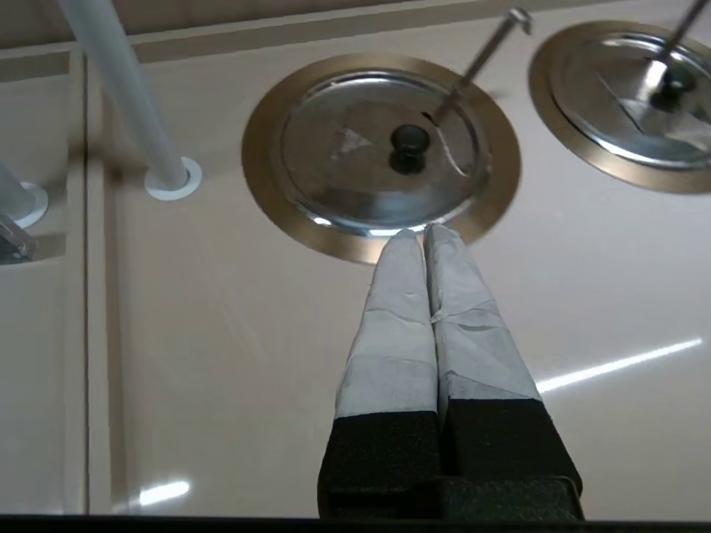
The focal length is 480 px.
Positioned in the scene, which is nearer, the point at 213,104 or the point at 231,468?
the point at 231,468

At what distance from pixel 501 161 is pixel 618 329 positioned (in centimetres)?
21.8

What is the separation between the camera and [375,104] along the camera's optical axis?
573 mm

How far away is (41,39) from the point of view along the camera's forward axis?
1.924ft

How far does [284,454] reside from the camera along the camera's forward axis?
38.1 centimetres

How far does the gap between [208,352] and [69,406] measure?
0.11 meters

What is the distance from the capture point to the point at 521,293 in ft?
1.49

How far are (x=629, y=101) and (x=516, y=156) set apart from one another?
183mm

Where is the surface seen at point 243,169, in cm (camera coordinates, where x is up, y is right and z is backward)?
(10.5, -12.1, -52.7)

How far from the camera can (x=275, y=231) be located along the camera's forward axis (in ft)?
1.60

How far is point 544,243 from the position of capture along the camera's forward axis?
0.48m

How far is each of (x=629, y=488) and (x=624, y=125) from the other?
0.41 meters

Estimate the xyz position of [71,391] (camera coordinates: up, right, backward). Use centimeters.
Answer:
(-10.0, -22.6, -39.0)

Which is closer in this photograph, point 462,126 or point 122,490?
point 122,490

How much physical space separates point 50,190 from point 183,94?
0.598 ft

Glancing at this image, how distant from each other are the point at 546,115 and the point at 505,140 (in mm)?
73

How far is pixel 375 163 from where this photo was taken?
0.53m

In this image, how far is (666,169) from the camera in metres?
0.53

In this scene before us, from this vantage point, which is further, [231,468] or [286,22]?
[286,22]

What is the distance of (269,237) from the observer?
0.48 m

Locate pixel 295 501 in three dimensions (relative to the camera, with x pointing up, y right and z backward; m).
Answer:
(-0.179, -0.045, -0.365)
